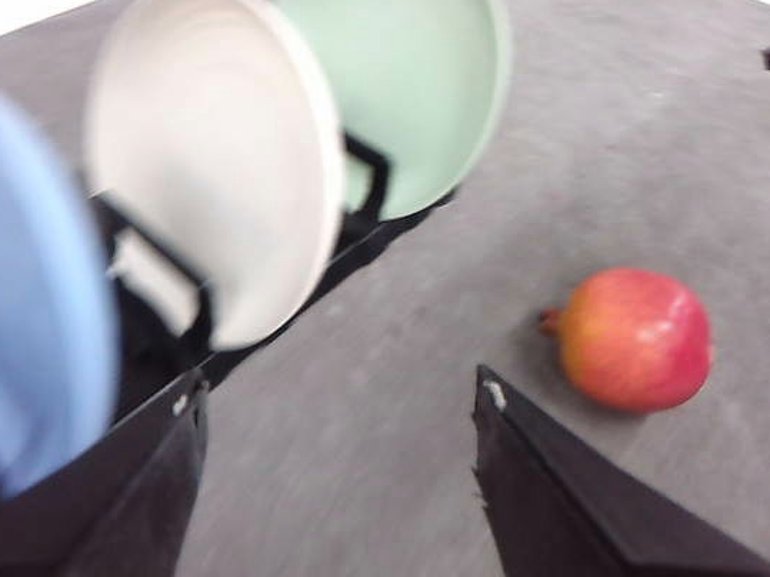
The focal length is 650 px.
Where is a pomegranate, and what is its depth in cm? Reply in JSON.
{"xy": [632, 330], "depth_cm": 34.5}
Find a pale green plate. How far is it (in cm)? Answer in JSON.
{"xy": [395, 2], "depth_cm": 45.1}
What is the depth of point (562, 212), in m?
0.505
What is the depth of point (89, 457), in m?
0.091
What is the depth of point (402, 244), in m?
0.479
